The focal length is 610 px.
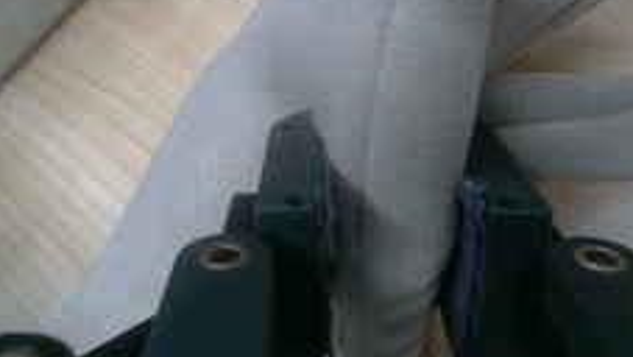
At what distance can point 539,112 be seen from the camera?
10.4 centimetres

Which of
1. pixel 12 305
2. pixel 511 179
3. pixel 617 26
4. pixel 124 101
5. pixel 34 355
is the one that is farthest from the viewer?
pixel 124 101

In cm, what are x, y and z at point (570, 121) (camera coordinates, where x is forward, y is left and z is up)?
(10.0, -4.2, 1.0)

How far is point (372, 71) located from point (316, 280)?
0.029 metres

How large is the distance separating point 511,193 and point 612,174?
0.030 meters

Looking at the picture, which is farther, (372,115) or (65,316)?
(65,316)

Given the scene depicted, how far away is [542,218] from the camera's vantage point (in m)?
0.073

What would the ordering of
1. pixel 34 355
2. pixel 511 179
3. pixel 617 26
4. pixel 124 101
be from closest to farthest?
pixel 34 355
pixel 511 179
pixel 617 26
pixel 124 101

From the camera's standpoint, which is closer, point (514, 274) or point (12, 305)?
point (514, 274)

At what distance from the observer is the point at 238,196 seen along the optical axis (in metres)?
0.090

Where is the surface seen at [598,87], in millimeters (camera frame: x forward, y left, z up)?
(100, -47, 15)

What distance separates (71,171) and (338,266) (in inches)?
5.60

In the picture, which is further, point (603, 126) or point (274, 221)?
point (603, 126)

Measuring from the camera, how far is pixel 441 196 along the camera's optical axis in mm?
84

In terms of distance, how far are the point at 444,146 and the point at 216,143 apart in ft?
0.227

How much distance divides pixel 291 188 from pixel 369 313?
2.4cm

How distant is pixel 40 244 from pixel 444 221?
0.152 m

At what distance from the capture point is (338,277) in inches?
3.59

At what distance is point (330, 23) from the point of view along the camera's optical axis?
84 mm

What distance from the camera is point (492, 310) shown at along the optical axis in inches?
3.09

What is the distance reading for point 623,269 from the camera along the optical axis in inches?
2.70

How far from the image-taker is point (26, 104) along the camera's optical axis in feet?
0.734

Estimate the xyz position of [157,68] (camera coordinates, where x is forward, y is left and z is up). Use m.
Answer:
(0.212, 0.056, 0.039)
